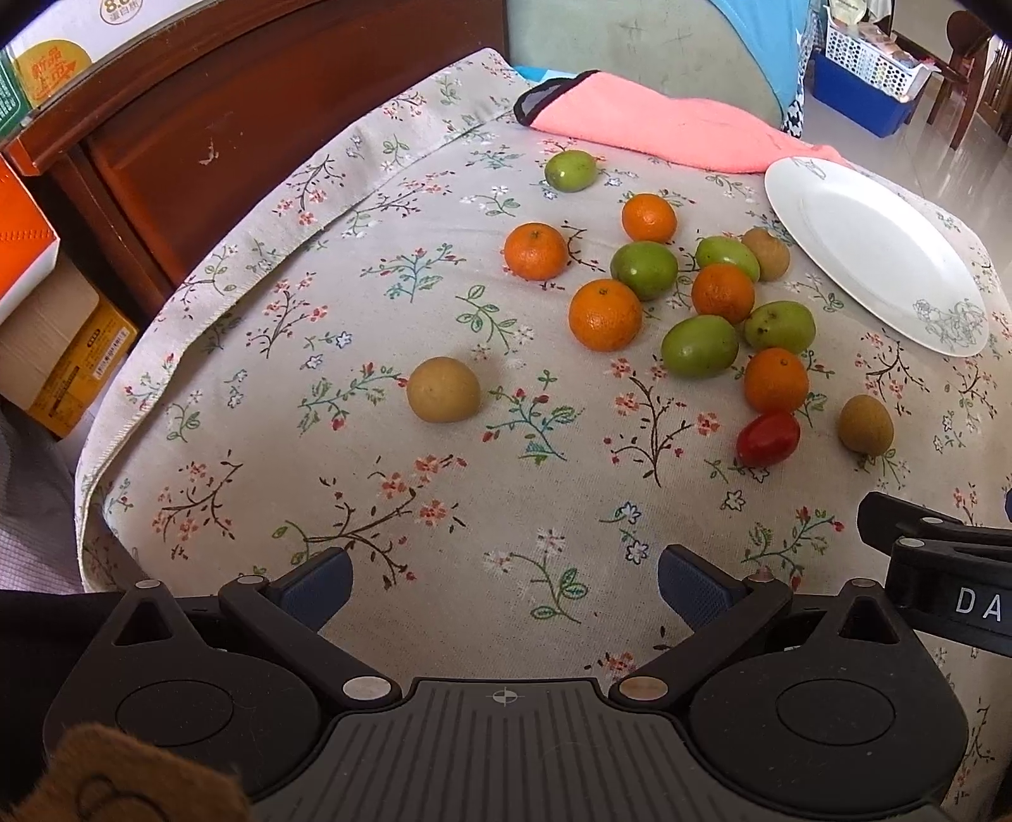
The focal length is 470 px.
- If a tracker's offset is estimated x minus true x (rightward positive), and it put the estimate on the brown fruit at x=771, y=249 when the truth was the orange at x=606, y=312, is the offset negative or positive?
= positive
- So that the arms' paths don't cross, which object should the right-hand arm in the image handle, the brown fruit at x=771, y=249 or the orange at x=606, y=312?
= the brown fruit
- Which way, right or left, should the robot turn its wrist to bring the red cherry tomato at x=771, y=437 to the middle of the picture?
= right
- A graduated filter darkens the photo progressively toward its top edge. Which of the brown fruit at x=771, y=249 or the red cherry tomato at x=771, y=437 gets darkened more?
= the brown fruit
